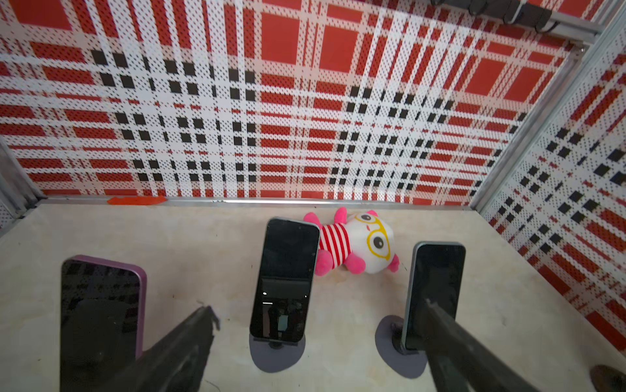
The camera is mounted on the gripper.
If the plain phone @ (292, 237) had been mistakenly moved to exactly where the purple-edged phone @ (103, 286) is, which way would it need to go back in the image, right or left?
Right
If I crop the image to keep only what lies left of the gripper, will the plush toy still be in the crop?
No
If a lamp at the camera lit two equally pale objects, which would get more light, the plain phone @ (292, 237) or the purple-edged phone @ (103, 286)?
The purple-edged phone
Suppose the plush toy and the purple-edged phone @ (103, 286) swapped positions. From the camera's view, which side of the plush toy would the purple-edged phone @ (103, 286) sit on, left or right?
Right
